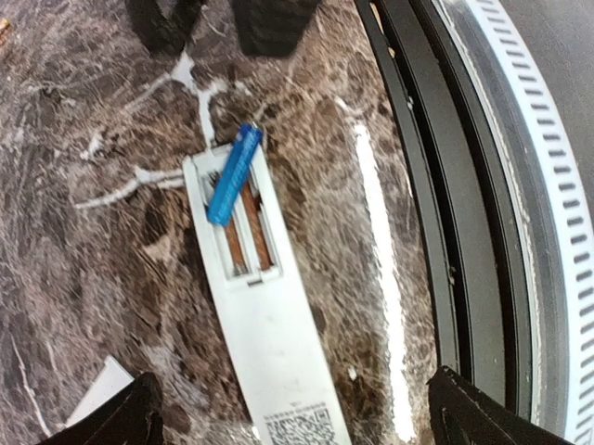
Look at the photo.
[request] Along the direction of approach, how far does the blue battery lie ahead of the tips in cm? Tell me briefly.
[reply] 6cm ahead.
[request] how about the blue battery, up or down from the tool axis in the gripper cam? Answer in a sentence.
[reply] Go up to aim at the blue battery.
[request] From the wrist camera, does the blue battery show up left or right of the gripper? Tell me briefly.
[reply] Left, no doubt.
